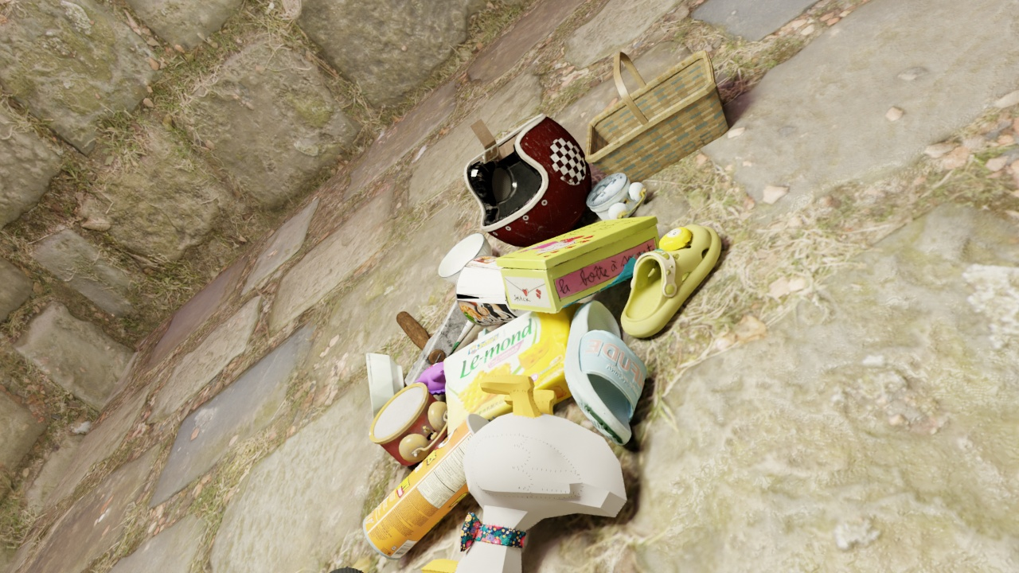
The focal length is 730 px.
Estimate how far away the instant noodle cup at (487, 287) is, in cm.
120.6
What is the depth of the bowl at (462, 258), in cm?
145.0
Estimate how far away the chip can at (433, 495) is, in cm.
98.6
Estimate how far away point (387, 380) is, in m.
1.276
